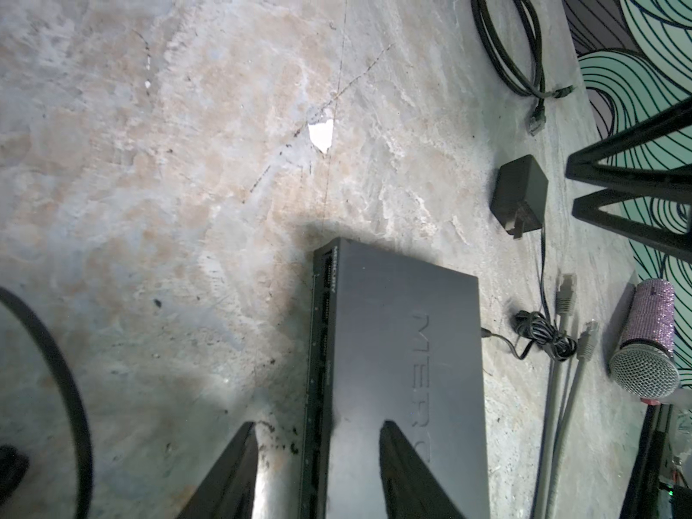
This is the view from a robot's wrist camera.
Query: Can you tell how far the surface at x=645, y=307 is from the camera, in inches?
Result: roughly 16.7 in
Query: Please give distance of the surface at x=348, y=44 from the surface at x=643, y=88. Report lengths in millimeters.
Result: roughly 593 mm
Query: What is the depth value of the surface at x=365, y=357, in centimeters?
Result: roughly 11.5 cm
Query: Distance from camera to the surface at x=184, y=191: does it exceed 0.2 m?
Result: no
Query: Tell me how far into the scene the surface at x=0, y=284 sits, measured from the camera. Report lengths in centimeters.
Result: roughly 7.3 cm
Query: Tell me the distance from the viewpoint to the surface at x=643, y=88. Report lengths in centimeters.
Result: roughly 52.0 cm
